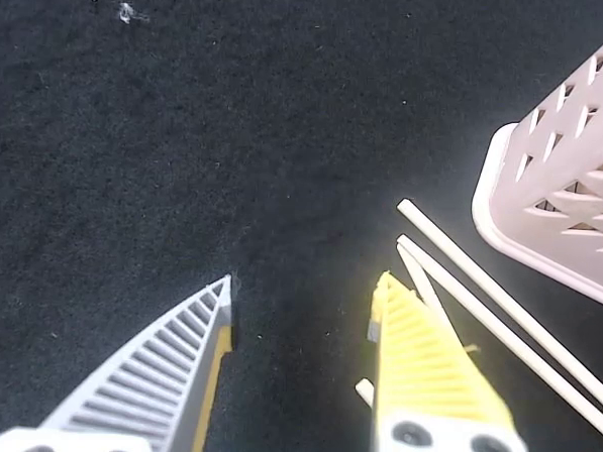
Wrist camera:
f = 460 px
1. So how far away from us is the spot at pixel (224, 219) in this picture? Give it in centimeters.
around 18.0 centimeters
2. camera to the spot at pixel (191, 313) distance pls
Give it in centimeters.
around 11.3 centimeters
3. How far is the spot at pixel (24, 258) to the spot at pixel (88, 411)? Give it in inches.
around 3.8 inches
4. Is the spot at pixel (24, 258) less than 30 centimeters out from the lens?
yep
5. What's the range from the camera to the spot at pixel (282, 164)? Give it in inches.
around 7.7 inches
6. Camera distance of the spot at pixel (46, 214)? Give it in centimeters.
around 16.5 centimeters
